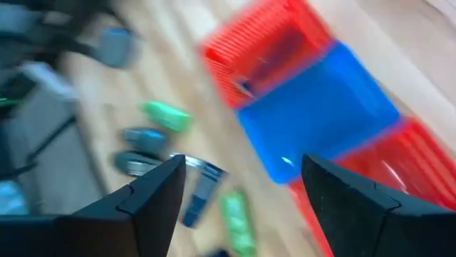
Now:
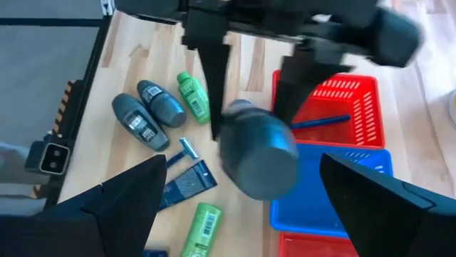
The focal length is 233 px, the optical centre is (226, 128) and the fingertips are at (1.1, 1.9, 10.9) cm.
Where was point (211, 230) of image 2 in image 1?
[240, 214]
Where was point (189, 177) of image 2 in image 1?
[204, 183]
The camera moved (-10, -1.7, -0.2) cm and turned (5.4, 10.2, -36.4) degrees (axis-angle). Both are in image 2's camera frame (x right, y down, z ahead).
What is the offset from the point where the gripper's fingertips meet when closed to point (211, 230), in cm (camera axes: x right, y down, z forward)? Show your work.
In image 1: (240, 214)
Lens distortion: small
With the camera's turn undone = (240, 214) rotated by (-5.4, -10.2, 36.4) degrees = (136, 219)
Disparity in x = 136 - 211 = -75 px
Pixels from centre = 136 - 226 = -90 px
Depth = (focal length · move right - pixels from centre · move ahead) / disparity = (233 · (-10) - (-90) · (-0.2)) / (-75) = (-2330 - 18) / (-75) = -2348 / (-75) = 31.3 cm
Right of the camera ≈ -2.0 cm
Down from the camera ≈ 13.9 cm
Offset = (right, down, depth) - fingertips = (-2.0, 13.9, 31.3) - (1.1, 1.9, 10.9) = (-3.1, 12.0, 20.4) cm
Between the fingers? no
